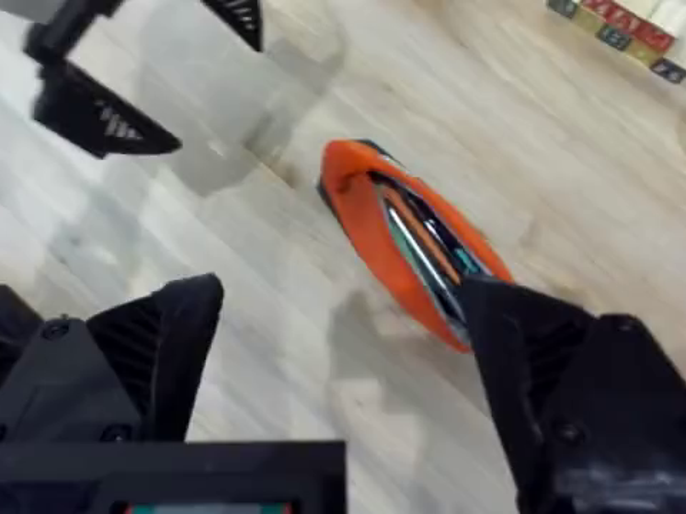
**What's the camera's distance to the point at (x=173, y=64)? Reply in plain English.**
Measured from the camera, the point at (x=173, y=64) is 575 mm away.

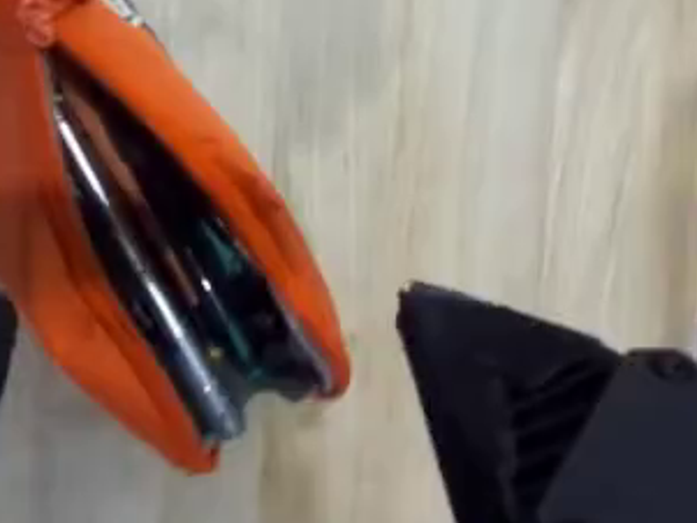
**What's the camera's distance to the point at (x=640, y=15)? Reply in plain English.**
Measured from the camera, the point at (x=640, y=15) is 428 mm away.

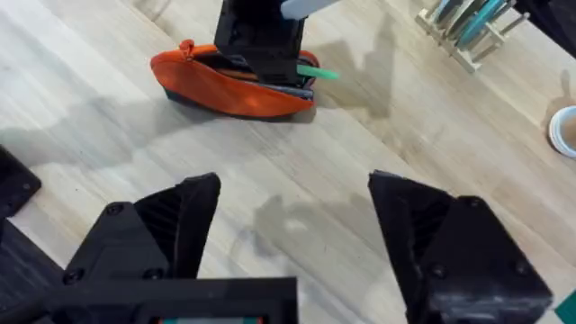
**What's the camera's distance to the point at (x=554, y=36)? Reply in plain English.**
Measured from the camera, the point at (x=554, y=36) is 1413 mm away.

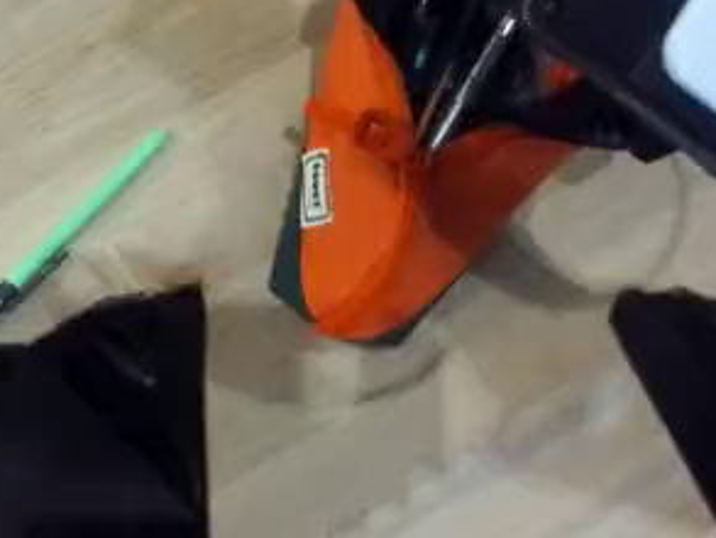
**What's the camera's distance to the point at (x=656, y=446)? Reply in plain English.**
Measured from the camera, the point at (x=656, y=446) is 511 mm away.

